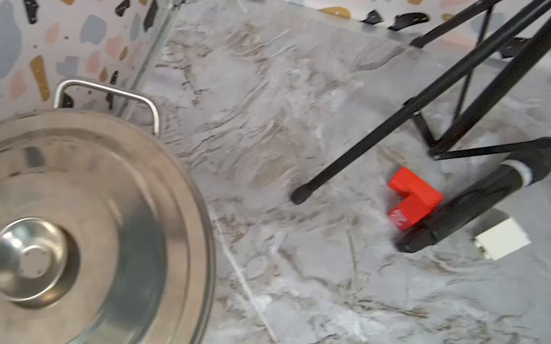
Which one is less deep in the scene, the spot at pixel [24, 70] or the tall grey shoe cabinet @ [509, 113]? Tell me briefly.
No tall grey shoe cabinet in view, so I can't say.

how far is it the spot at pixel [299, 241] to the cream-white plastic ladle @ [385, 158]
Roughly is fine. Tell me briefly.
This photo doesn't show any cream-white plastic ladle.

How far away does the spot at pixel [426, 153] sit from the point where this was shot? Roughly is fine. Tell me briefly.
It's 55 cm away.

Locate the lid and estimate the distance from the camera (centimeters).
[108, 290], 23 cm

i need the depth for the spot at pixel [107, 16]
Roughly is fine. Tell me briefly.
Maybe 48 cm.

